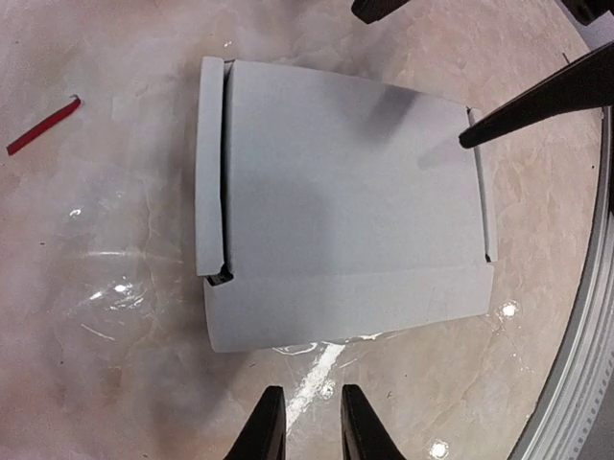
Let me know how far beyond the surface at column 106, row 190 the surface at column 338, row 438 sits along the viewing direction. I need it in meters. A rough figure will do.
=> 0.02 m.
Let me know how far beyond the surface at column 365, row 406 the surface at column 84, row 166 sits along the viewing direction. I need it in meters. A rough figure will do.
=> 0.04 m.
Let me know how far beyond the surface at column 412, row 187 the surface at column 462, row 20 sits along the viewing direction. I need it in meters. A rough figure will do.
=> 0.07 m.
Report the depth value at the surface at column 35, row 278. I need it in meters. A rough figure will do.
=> 0.10 m.
